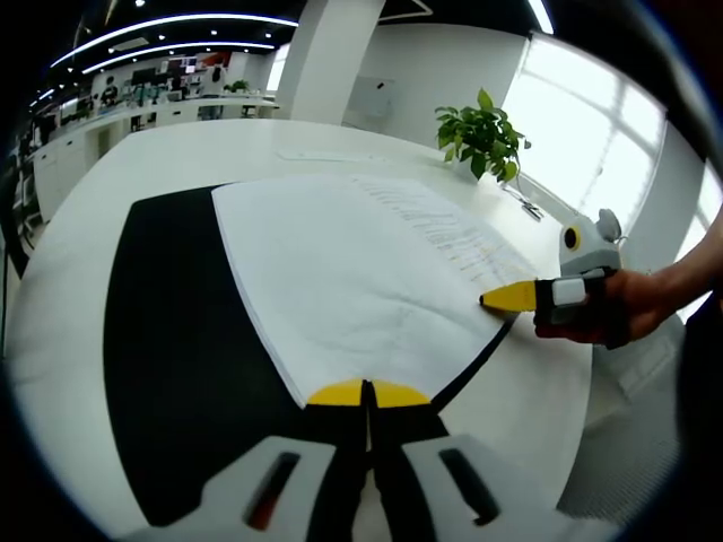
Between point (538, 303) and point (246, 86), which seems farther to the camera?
point (246, 86)

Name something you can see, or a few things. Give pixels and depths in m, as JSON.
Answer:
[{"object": "plant", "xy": [484, 133], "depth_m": 0.692}]

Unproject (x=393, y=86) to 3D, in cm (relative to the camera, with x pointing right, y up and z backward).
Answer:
(38.7, 246.0, -245.5)

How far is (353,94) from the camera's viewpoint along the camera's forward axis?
287.9 cm

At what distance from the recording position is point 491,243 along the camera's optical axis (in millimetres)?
314

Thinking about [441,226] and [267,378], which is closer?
[267,378]

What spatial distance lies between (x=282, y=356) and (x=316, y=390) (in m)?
0.03

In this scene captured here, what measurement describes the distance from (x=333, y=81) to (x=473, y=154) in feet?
7.97

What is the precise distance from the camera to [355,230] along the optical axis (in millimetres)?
237

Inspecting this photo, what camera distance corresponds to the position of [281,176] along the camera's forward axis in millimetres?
314

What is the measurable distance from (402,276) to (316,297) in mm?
78

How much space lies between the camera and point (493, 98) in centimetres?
175.3

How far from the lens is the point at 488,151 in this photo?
70.3 centimetres

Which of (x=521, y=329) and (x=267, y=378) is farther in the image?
(x=521, y=329)

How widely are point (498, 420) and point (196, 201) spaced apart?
13.66 inches

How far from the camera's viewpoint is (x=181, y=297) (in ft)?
0.41

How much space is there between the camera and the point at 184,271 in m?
0.14

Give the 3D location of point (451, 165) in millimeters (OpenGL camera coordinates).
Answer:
(415, 507, -1010)
